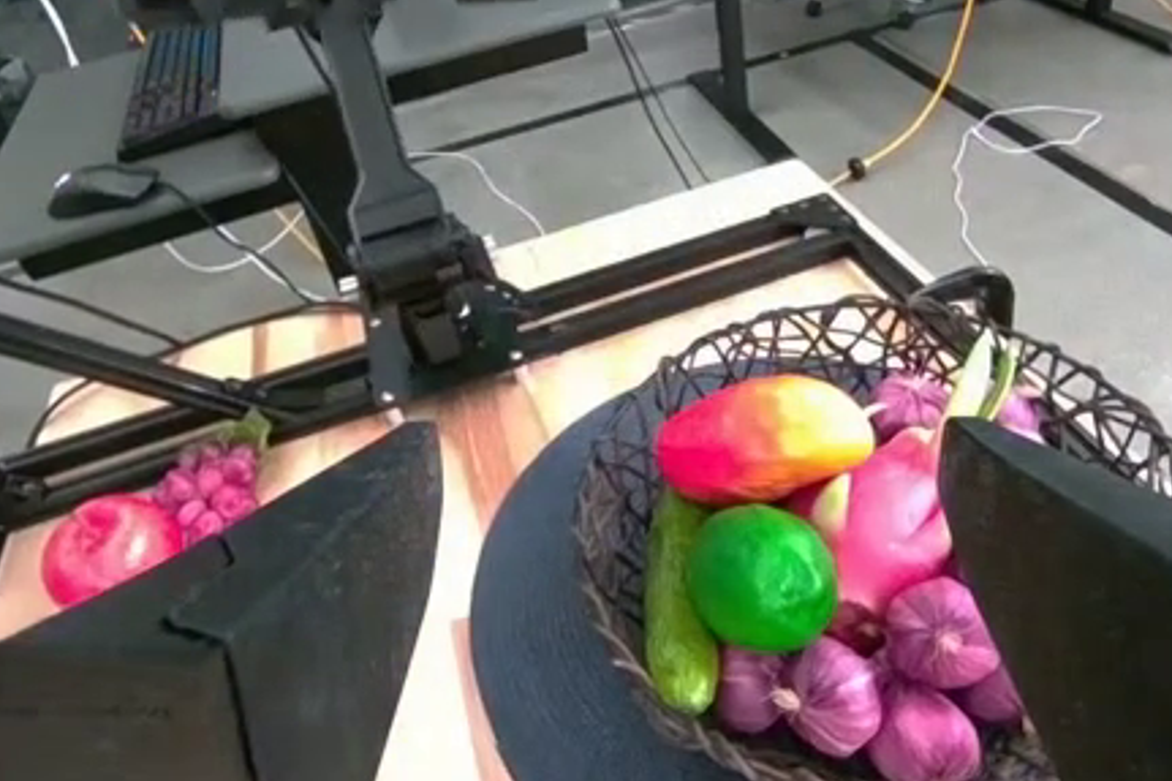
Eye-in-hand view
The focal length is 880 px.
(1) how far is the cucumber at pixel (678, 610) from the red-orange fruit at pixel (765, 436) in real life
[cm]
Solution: 9.5 cm
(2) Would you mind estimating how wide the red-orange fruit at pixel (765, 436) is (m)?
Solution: 0.064 m
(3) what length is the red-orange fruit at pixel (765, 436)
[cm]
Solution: 10.8 cm
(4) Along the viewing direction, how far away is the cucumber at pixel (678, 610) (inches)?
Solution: 16.9 in
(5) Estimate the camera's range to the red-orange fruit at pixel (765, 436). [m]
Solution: 0.444 m
